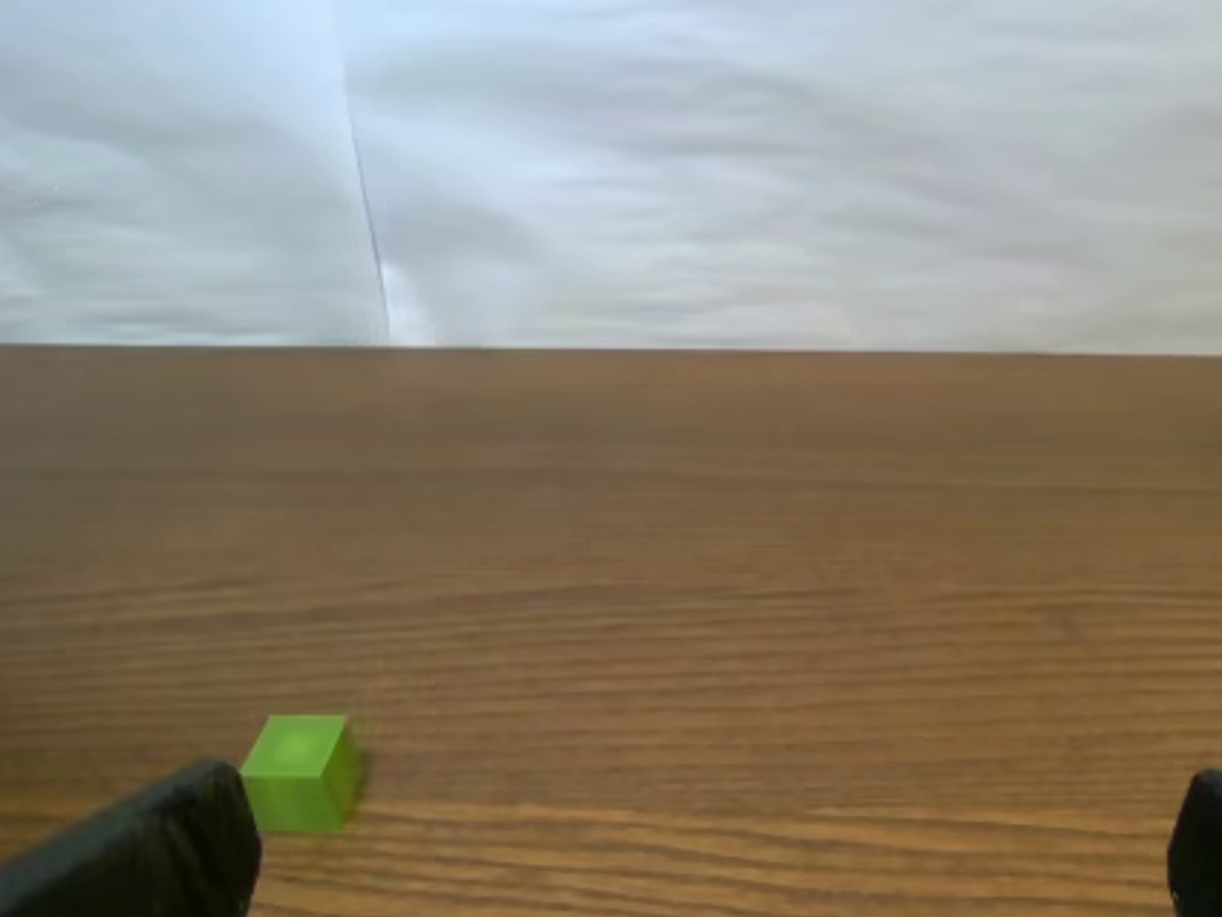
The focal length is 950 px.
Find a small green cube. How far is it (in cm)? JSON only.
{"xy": [304, 768], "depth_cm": 28.8}
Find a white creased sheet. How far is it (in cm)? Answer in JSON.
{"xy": [73, 174], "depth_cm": 58.3}
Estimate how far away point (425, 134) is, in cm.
56.4
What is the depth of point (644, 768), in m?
0.325
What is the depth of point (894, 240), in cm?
59.5
